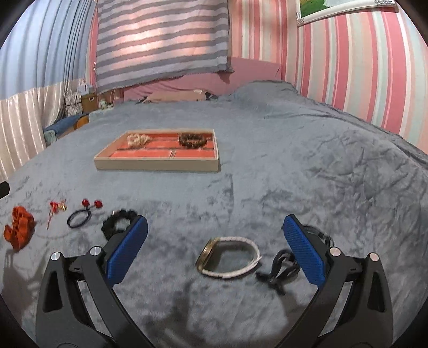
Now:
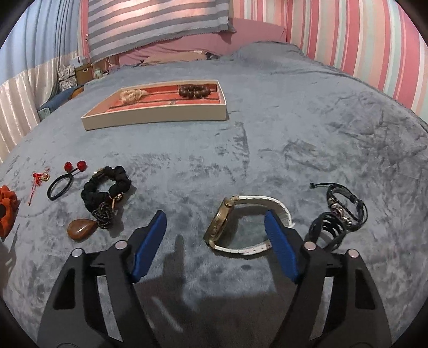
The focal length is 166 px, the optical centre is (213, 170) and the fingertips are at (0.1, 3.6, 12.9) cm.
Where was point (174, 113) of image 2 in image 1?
[174, 164]
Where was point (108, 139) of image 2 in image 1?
[119, 183]
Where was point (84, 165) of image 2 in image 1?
[100, 204]
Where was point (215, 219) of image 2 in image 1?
[202, 252]
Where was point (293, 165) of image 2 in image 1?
[269, 212]
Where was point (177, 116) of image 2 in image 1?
[177, 167]
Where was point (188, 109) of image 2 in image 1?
[186, 163]
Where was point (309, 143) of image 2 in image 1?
[287, 190]
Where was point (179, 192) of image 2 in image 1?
[178, 232]
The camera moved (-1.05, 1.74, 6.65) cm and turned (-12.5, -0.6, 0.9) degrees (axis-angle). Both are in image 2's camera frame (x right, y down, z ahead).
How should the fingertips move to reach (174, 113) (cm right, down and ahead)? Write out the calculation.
Same point in image 1: (174, 164)
Lens distortion: too large to triangulate
Depth ≈ 29.6 cm
Right of the camera ≈ -7.5 cm
Down from the camera ≈ -10.8 cm
Offset = (right, down, depth) - fingertips = (-7.5, -10.8, 29.6) - (0.1, 3.6, 12.9) = (-7.6, -14.4, 16.7) cm
Would closing now pinch that exact spot? no
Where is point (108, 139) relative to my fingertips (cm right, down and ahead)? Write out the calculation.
Same point in image 1: (119, 183)
Lens distortion: too large to triangulate
Depth ≈ 26.0 cm
Right of the camera ≈ -19.6 cm
Down from the camera ≈ -5.8 cm
Offset = (right, down, depth) - fingertips = (-19.6, -5.8, 26.0) - (0.1, 3.6, 12.9) = (-19.7, -9.4, 13.1) cm
Would closing now pinch that exact spot? no
